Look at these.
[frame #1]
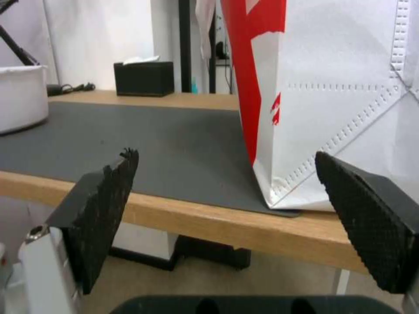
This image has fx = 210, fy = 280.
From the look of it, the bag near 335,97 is twenty-one centimetres from the camera.
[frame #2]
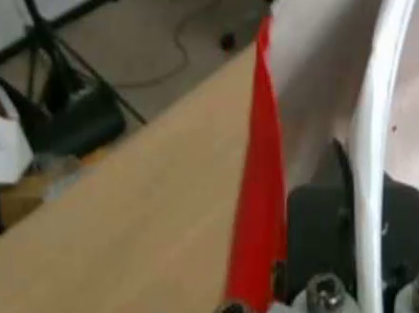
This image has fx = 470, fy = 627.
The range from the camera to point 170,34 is two hundred fifty-one centimetres.
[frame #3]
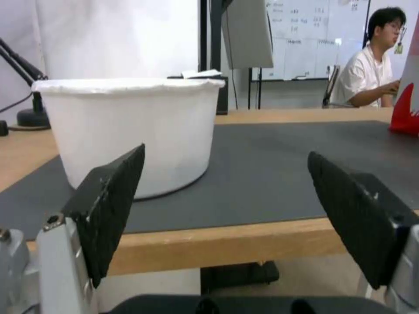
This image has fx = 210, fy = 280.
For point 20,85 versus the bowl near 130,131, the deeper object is point 20,85.
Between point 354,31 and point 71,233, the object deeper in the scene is point 354,31.
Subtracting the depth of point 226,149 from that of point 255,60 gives one hundred forty-five centimetres.
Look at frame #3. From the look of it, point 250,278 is one hundred seventeen centimetres from the camera.
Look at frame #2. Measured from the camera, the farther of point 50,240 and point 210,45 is point 210,45.
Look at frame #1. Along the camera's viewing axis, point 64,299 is six centimetres out.
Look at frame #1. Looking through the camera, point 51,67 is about one hundred one centimetres away.
